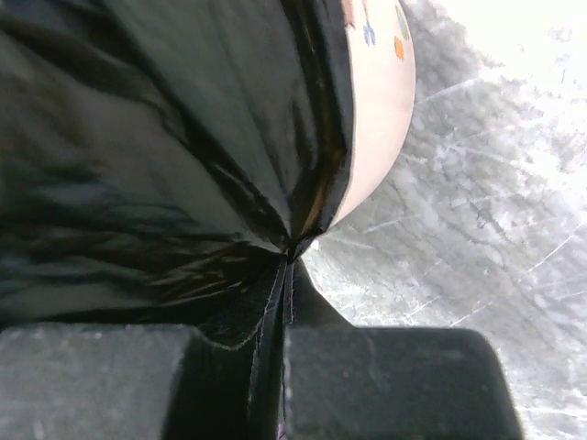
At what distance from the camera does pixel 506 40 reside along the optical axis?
0.690 feet

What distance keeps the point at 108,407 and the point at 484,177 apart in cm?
25.0

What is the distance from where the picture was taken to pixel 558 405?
24.3cm

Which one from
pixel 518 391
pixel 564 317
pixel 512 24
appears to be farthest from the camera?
pixel 518 391

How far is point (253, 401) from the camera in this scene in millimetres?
61

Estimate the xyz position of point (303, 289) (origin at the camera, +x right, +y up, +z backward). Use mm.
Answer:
(1, -20, -103)

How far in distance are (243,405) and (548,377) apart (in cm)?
26.7

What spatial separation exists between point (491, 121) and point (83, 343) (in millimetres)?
248

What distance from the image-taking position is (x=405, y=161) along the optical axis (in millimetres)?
260

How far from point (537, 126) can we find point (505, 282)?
0.337ft

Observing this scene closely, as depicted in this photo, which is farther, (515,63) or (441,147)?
(441,147)

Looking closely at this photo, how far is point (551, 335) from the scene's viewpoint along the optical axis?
234 millimetres

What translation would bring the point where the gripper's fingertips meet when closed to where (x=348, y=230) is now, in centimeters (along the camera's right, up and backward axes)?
(4.5, 0.8, -15.1)

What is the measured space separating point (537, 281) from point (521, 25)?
157 mm

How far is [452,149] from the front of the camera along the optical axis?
0.791ft

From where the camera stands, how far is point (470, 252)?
0.822ft

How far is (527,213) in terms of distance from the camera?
226 mm

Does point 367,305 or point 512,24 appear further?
point 367,305

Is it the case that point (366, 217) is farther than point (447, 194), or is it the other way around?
point (366, 217)

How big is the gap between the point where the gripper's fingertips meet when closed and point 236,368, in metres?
0.101

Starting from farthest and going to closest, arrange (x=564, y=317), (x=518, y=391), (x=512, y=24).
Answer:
(x=518, y=391) > (x=564, y=317) > (x=512, y=24)

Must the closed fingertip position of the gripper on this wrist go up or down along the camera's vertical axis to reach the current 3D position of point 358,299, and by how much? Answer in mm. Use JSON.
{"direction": "down", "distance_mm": 51}

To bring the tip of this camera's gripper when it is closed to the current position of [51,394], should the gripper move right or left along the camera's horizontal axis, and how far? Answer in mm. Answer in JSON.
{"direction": "left", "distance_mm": 16}

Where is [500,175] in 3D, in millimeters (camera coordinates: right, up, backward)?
(128, 27, -229)

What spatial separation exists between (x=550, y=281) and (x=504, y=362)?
0.070 meters

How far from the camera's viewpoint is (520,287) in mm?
238

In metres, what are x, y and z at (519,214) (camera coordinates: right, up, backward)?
(0.140, 0.003, -0.228)
